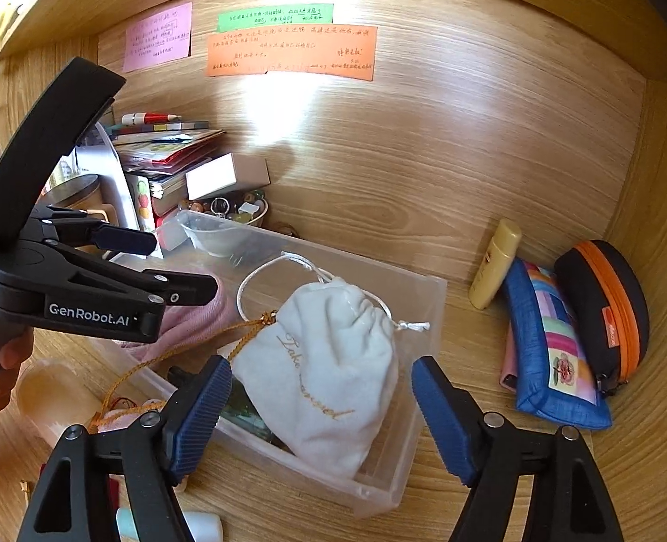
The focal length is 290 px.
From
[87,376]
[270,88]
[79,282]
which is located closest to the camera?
[79,282]

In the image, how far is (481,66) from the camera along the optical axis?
208 millimetres

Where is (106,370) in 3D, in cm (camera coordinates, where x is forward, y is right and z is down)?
(18.7, -19.9, 8.4)

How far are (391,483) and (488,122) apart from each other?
31.2 cm

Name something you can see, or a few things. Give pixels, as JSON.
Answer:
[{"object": "thin orange string", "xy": [158, 359]}]

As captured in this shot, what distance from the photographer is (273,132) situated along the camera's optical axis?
1.029 feet

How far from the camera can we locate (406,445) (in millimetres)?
109

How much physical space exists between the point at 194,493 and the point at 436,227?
343 mm

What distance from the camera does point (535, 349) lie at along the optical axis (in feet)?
0.610

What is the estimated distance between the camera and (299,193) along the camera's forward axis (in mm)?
347

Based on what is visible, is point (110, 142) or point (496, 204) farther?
point (496, 204)

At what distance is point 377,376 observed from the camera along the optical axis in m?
0.133

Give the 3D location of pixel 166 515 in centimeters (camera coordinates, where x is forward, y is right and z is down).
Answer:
(3.6, -3.4, 5.0)

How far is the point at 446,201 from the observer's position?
30.3 centimetres

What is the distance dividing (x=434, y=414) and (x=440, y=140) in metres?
0.272

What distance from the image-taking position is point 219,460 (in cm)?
15.3

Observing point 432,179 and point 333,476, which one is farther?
point 432,179

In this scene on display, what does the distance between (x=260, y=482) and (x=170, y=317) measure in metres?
0.146
